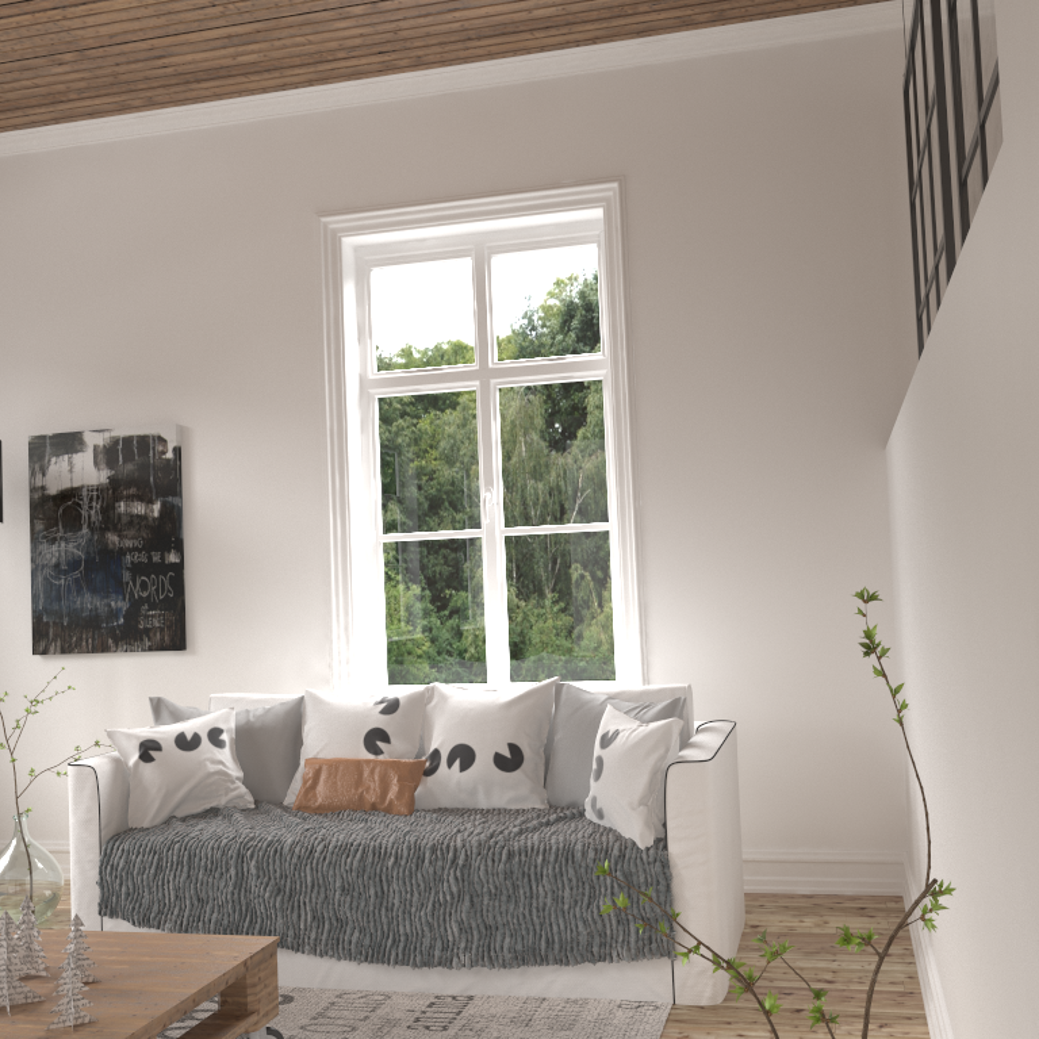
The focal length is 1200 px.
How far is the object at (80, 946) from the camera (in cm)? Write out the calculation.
Endpoints: (73, 916), (92, 983)
Physical span: about 15.1 cm
Span in pixels = sqrt((92 - 73)^2 + (983 - 916)^2) = 70 px
Depth = focal length * physical span / span in pixels = 1200 * 15.1 / 70 = 258.9 cm
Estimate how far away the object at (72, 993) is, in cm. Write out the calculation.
Endpoints: (69, 955), (69, 1027)
Physical span: about 14.0 cm
Span in pixels = 1027 - 955 = 72 px
Depth = focal length * physical span / span in pixels = 1200 * 14.0 / 72 = 233.3 cm
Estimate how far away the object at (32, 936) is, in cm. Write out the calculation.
Endpoints: (25, 894), (40, 976)
Physical span: about 18.5 cm
Span in pixels = sqrt((40 - 25)^2 + (976 - 894)^2) = 83 px
Depth = focal length * physical span / span in pixels = 1200 * 18.5 / 83 = 267.5 cm
